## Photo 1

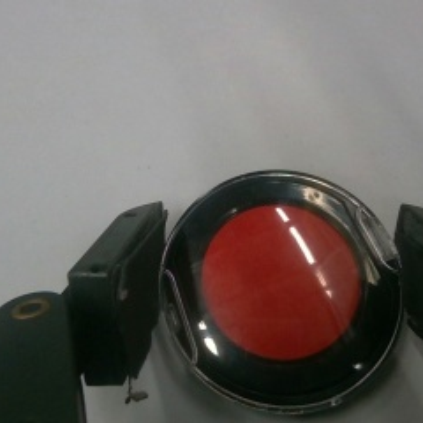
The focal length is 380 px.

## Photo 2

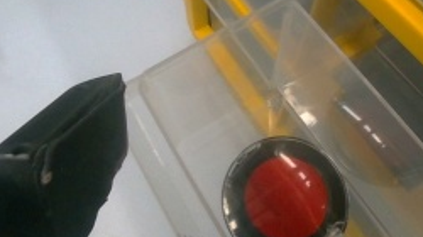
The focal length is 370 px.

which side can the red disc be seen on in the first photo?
right

